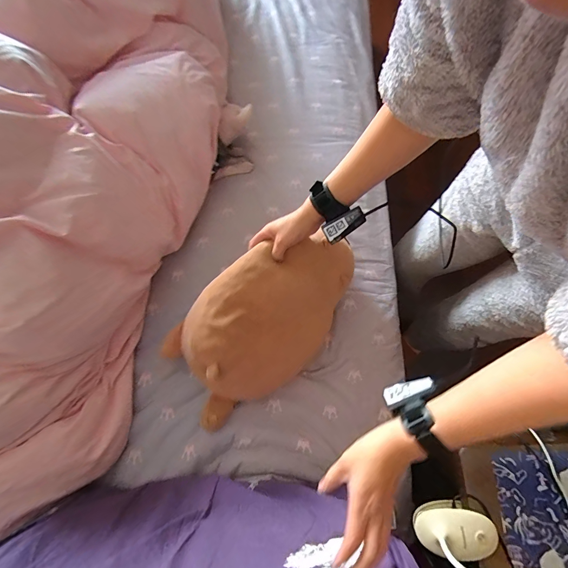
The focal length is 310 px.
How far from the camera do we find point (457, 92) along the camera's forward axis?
0.320 meters

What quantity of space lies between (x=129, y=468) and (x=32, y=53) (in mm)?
810

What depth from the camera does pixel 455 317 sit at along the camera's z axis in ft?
2.667

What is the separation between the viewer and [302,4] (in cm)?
91.9

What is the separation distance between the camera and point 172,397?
2.224ft

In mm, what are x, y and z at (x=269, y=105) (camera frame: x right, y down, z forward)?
(-40, -480, 844)

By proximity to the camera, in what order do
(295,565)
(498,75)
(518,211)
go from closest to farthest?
1. (498,75)
2. (518,211)
3. (295,565)

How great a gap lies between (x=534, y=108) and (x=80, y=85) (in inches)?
31.47

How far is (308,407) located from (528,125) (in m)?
0.578

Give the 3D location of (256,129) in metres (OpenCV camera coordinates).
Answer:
(-0.073, -0.415, 0.838)

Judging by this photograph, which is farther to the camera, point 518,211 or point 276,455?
point 276,455

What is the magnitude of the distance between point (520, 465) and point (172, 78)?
96.6 cm

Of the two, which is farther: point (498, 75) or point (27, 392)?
point (27, 392)

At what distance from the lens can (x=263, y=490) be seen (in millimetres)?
587

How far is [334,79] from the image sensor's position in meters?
0.870

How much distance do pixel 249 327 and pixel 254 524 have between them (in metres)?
0.317

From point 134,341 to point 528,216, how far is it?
2.341 ft

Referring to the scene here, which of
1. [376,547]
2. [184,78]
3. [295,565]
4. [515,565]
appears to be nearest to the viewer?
[376,547]

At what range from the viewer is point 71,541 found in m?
0.468

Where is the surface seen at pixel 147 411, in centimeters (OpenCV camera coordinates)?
(-29.3, 27.3, 66.8)

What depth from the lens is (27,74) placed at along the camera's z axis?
1.802ft

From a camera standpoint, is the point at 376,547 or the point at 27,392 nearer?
the point at 376,547

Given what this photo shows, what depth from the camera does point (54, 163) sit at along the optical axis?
532 mm
